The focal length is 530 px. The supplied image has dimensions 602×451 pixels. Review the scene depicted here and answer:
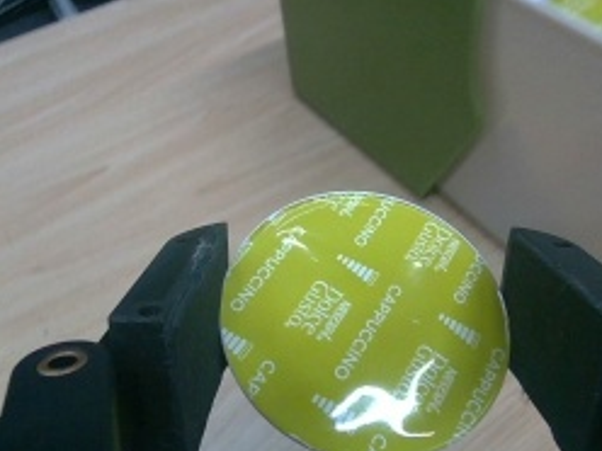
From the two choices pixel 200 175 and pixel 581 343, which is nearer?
pixel 581 343

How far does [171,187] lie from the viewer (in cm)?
29.3

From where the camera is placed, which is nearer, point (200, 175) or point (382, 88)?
point (382, 88)

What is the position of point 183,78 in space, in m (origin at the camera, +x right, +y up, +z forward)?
(-0.078, 0.098, 0.361)

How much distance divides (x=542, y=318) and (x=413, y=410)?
0.086 ft

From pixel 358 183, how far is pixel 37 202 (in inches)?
6.98

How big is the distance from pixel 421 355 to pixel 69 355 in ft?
0.164

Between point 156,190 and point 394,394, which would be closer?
point 394,394

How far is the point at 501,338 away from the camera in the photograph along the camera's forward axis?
3.27 inches

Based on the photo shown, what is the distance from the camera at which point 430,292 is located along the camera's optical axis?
86mm

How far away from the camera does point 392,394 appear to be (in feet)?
0.252

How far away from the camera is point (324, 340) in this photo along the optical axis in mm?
80

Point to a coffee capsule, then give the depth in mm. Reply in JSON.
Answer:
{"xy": [362, 326], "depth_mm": 82}

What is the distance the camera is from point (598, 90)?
0.515ft

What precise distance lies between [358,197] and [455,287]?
0.077 feet

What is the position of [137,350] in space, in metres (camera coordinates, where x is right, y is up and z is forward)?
(-0.021, -0.016, 0.067)

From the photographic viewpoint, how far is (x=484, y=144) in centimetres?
21.4

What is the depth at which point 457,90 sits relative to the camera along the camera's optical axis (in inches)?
7.89
